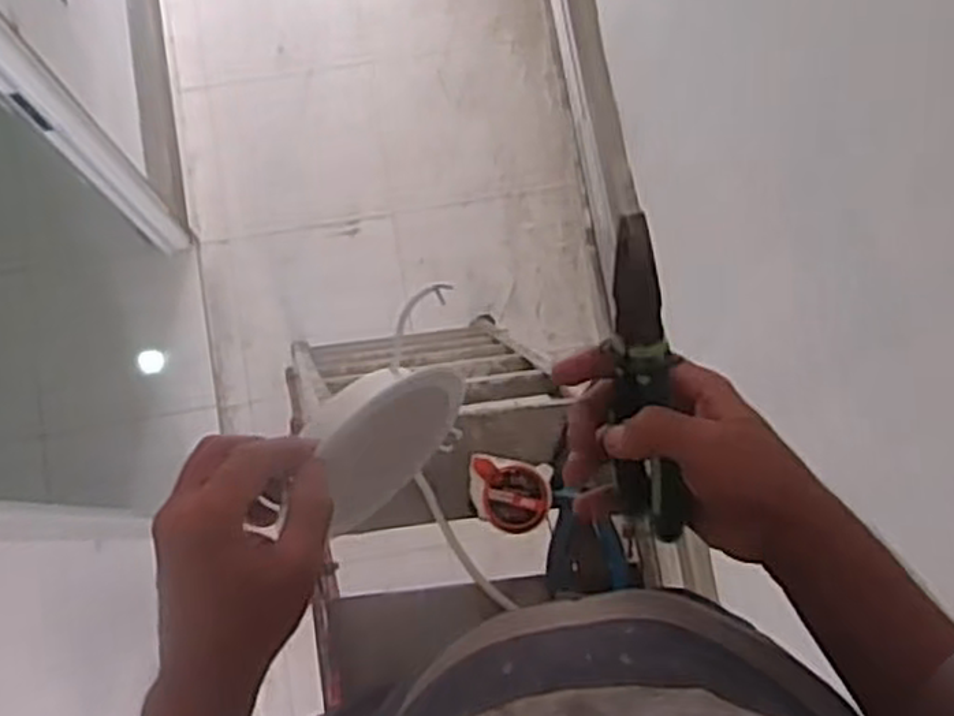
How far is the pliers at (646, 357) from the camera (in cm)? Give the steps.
Edge pixels: (620, 215), (661, 541)
Real size parallel to the image plane ≈ 16.8 cm
Size in pixels = √((661 - 620)² + (541 - 215)²) = 329 px
Focal length ≈ 960 px
Distance = focal length · real size / size in pixels = 960 · 16.8 / 329 = 49.0 cm
